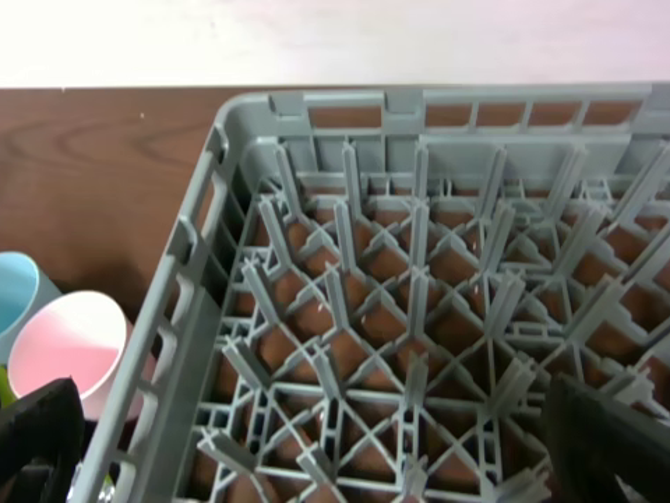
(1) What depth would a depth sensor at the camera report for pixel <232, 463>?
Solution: 0.255 meters
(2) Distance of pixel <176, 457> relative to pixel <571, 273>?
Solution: 0.301 meters
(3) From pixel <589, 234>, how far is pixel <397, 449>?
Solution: 0.187 meters
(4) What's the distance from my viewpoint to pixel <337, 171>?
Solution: 0.427 meters
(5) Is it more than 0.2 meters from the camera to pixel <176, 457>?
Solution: yes
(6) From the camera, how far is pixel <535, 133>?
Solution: 0.366 meters
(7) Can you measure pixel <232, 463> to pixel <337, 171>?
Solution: 0.268 meters
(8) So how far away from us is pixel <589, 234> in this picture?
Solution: 0.303 meters
